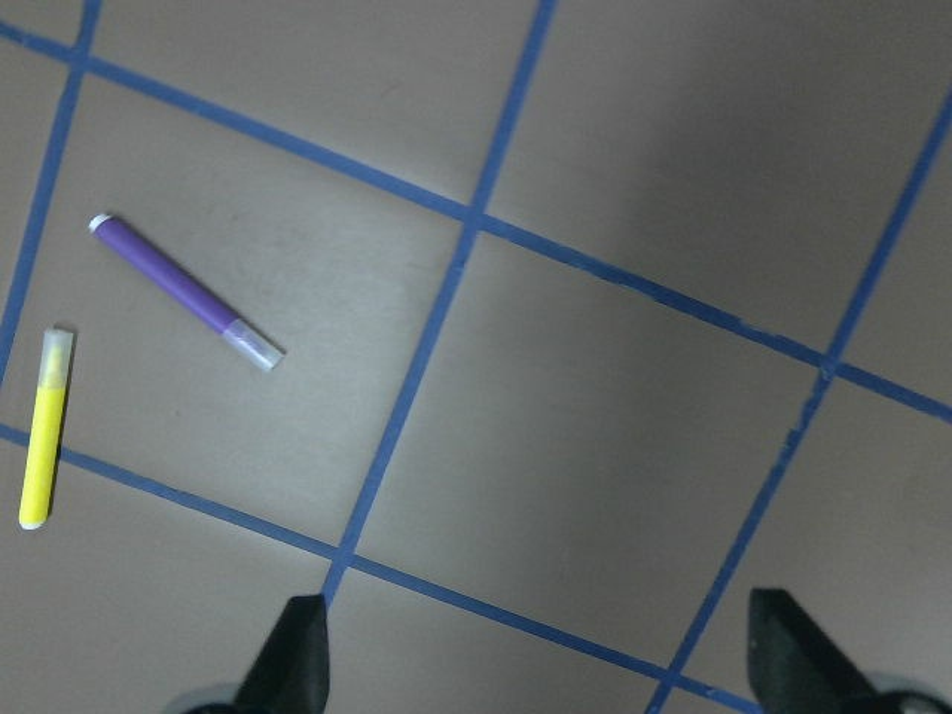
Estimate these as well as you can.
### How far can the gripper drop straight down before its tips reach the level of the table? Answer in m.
0.280 m

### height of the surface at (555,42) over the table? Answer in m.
0.000 m

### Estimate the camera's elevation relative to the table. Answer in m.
0.425 m

